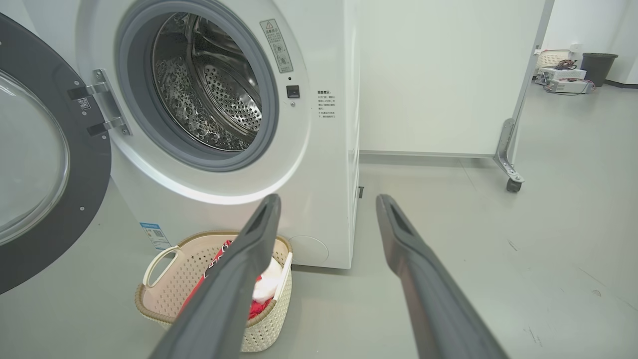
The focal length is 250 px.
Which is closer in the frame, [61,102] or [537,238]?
[61,102]

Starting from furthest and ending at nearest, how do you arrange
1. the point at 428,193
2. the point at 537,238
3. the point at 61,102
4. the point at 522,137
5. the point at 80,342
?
the point at 522,137 → the point at 428,193 → the point at 537,238 → the point at 80,342 → the point at 61,102

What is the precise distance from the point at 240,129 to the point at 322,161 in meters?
0.51

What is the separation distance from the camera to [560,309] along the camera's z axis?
0.51 m

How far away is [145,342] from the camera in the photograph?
53.3 centimetres

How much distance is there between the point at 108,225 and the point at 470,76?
1464mm

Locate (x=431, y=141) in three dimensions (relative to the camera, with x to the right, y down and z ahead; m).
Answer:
(0.470, -0.234, 1.018)

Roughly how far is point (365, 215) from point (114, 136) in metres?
0.73

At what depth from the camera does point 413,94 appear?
93.1 cm

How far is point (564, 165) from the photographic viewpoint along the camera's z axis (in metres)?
1.02

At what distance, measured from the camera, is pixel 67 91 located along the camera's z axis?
420mm

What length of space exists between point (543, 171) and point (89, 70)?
1.51 m

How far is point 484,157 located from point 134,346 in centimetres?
132.0

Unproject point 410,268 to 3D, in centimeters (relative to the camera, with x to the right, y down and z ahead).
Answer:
(2.9, 2.2, 7.7)

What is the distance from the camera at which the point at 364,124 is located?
3.382 feet

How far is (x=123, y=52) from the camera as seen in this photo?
1.431 ft

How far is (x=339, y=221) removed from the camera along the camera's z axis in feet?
1.79

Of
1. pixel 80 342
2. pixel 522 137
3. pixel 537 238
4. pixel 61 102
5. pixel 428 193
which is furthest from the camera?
pixel 522 137

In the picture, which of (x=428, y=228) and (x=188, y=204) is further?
(x=428, y=228)

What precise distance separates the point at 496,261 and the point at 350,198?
462 millimetres

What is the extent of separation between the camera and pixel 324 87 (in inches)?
15.57

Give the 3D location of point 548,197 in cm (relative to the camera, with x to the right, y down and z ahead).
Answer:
(82.8, 0.1, 85.0)
